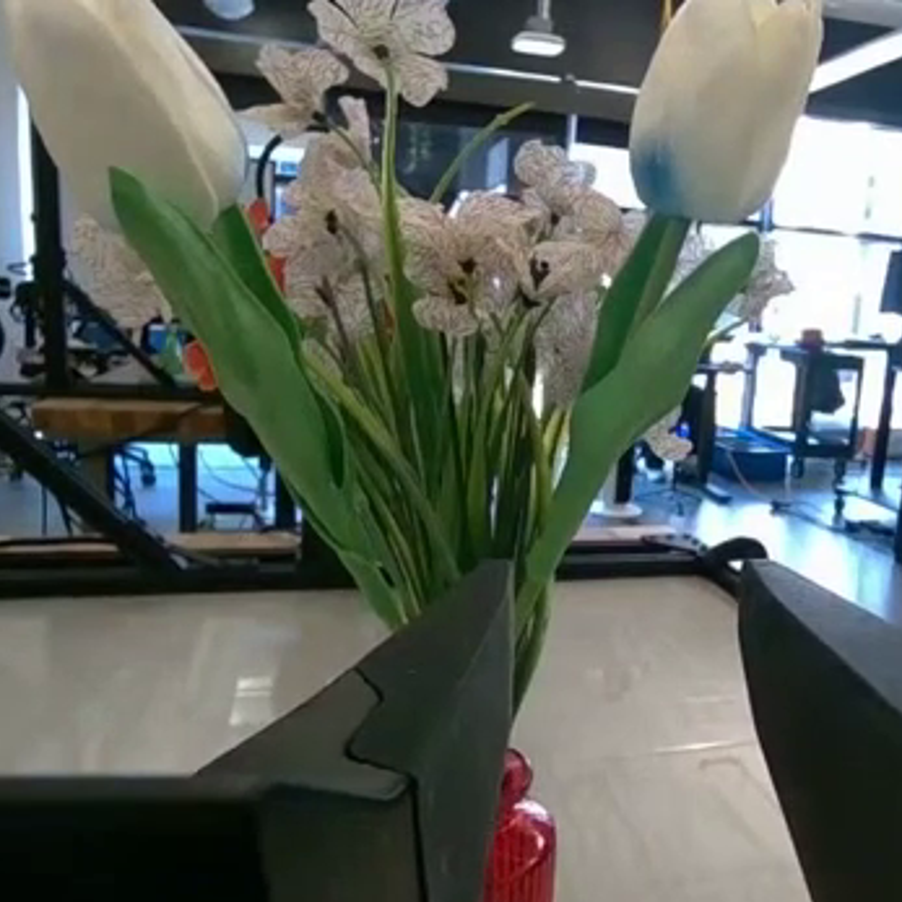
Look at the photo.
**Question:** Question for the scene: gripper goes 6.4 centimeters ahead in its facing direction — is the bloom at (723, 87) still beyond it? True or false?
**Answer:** True.

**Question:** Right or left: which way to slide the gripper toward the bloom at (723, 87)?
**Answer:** Right.

